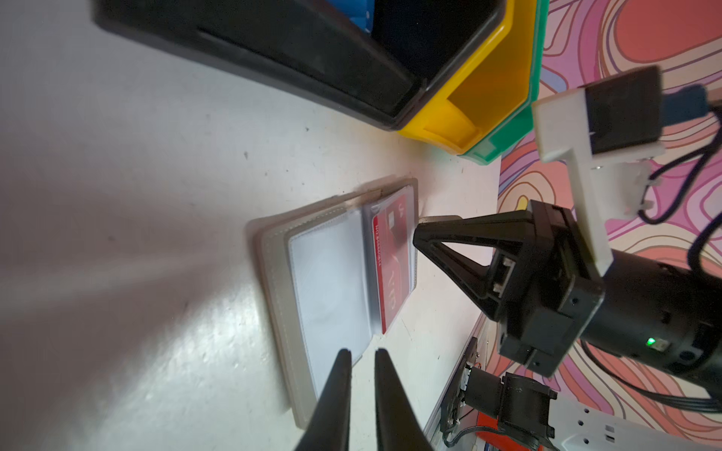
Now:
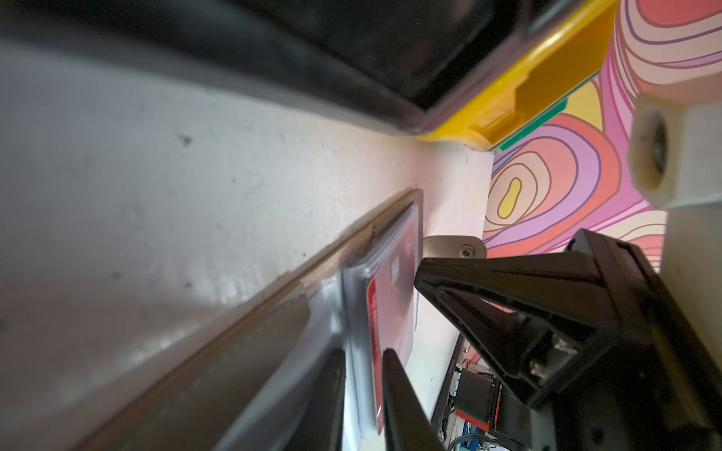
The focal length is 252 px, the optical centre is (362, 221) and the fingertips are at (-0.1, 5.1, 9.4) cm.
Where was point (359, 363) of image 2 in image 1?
[371, 265]
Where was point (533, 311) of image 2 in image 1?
[488, 242]
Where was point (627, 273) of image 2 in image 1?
[552, 219]
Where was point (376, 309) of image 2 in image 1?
[378, 236]
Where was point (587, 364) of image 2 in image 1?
[522, 270]
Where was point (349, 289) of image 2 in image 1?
[364, 216]
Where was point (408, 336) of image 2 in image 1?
[404, 278]
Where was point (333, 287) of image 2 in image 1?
[355, 214]
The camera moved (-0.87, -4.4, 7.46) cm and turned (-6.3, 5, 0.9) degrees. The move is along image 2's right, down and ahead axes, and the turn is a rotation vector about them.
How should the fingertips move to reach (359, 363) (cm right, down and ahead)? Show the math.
Same point in image 1: (371, 265)
Lens distortion: small
Corrected for the turn = (371, 265) rotated by (6.3, -5, -0.9) degrees = (349, 237)
Shift in y = 237 - 363 = -126 px
Pixels from centre = 237 - 221 = 16 px
Depth = (focal length × move down - pixels from centre × move ahead) / shift = (252 × (-4.4) - 16 × 7.46) / (-126) = (-1108.8 - 119.36) / (-126) = -1228.16 / (-126) = 9.7 cm
Right of the camera ≈ -0.1 cm
Down from the camera ≈ 5.1 cm
From the fingertips = (right, down, depth) - fingertips = (-0.1, 5.1, 9.7) - (-0.1, 5.1, 9.4) = (0.0, 0.0, 0.3) cm
Between the fingers? yes
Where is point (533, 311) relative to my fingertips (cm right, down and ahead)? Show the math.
Same point in image 1: (488, 242)
Lens distortion: small
Corrected for the turn = (488, 242) rotated by (6.3, -5, -0.9) degrees = (461, 212)
Shift in y = 212 - 311 = -99 px
Pixels from centre = 212 - 221 = -9 px
Depth = (focal length × move down - pixels from centre × move ahead) / shift = (252 × (-4.4) - (-9) × 7.46) / (-99) = (-1108.8 - (-67.14)) / (-99) = -1041.66 / (-99) = 10.5 cm
Right of the camera ≈ 7.1 cm
Down from the camera ≈ 3.5 cm
From the fingertips = (right, down, depth) - fingertips = (7.1, 3.5, 10.5) - (-0.1, 5.1, 9.4) = (7.2, -1.6, 1.1) cm
Between the fingers? no
